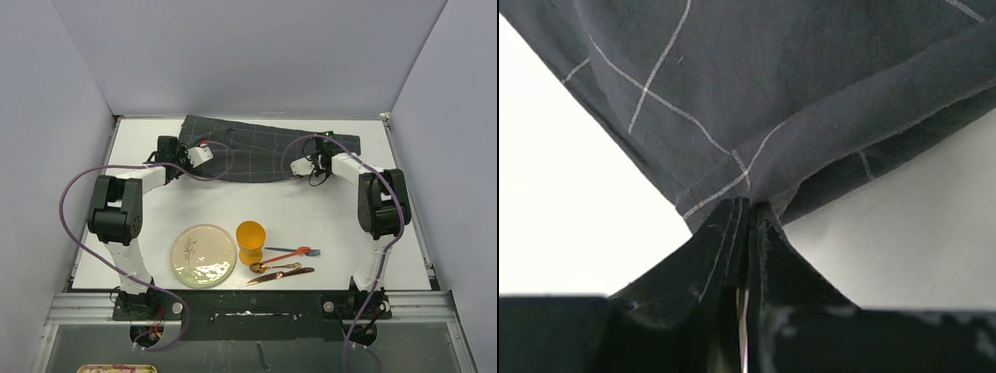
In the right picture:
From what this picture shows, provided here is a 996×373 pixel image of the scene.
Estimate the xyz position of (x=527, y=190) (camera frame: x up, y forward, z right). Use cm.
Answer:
(-0.2, 27.7, -11.7)

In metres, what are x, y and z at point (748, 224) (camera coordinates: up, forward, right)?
(-0.009, 0.120, 0.000)

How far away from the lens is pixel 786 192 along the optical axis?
15.9cm

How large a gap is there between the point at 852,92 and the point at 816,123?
0.01 metres

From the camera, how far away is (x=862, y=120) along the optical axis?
0.475 feet

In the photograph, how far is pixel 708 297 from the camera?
7.9 cm

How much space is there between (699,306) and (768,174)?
0.291 ft

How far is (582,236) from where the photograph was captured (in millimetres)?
259

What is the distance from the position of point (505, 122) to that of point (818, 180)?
186 mm

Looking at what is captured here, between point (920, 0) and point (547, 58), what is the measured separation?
0.16 m

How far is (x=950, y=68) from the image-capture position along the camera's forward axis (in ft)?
0.43

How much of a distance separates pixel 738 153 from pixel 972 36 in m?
0.09

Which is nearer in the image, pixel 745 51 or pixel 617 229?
pixel 745 51

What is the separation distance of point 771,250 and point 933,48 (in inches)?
2.95

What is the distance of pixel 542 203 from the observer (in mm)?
272

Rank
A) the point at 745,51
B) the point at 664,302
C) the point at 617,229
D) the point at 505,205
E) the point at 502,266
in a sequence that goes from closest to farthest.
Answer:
the point at 664,302, the point at 745,51, the point at 617,229, the point at 505,205, the point at 502,266

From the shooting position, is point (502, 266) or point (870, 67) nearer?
point (870, 67)

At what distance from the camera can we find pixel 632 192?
227mm

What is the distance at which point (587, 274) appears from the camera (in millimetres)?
266

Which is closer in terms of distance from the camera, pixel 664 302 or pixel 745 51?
pixel 664 302

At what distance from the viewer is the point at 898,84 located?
0.456ft

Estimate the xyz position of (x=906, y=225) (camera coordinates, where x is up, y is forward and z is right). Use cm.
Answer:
(-1.2, 15.7, 4.9)

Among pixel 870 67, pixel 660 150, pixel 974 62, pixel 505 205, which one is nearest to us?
pixel 974 62
